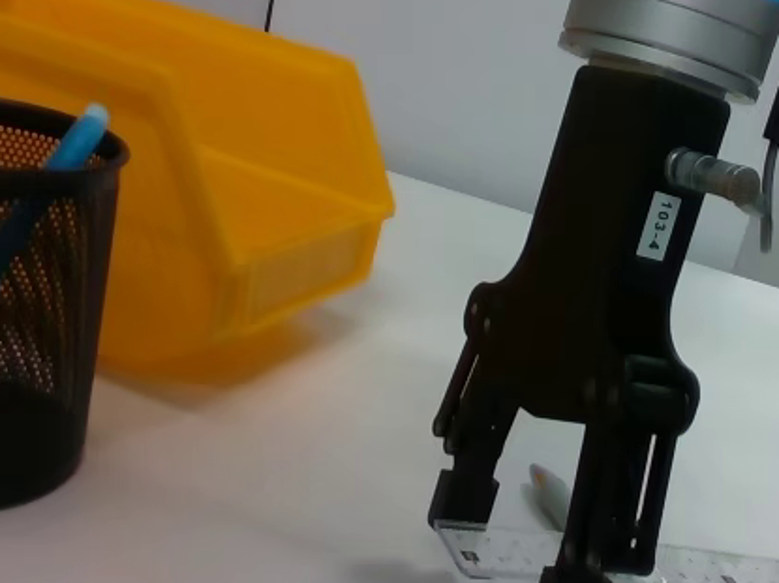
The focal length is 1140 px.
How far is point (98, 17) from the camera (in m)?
0.540
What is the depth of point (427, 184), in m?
0.864
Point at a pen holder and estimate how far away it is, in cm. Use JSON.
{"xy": [36, 224], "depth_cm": 31.4}
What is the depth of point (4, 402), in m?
0.330
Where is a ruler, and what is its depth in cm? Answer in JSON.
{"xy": [487, 552], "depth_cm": 34.3}
